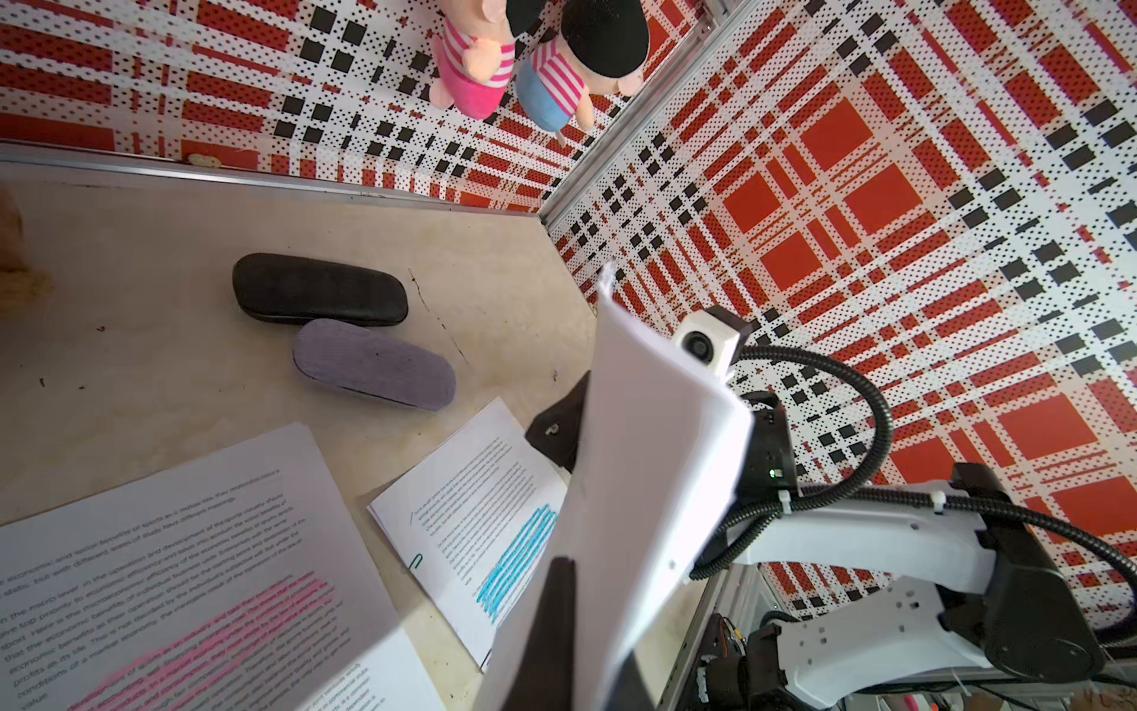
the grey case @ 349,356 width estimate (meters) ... 0.06
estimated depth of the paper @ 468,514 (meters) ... 0.43
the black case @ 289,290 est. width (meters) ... 0.06
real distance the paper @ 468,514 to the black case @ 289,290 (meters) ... 0.27
